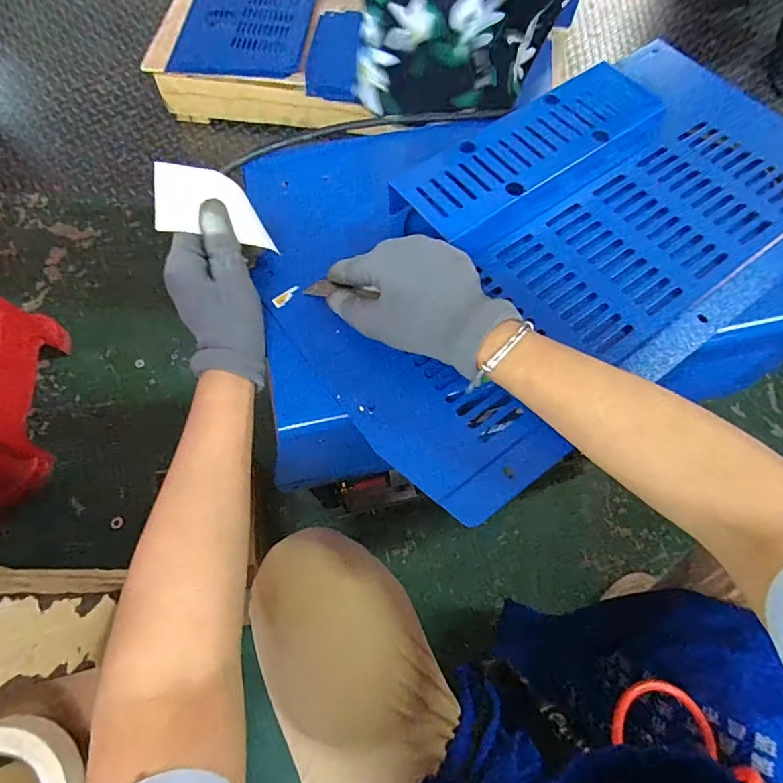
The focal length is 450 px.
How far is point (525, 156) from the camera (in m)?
0.391
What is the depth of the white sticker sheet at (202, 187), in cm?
37.2
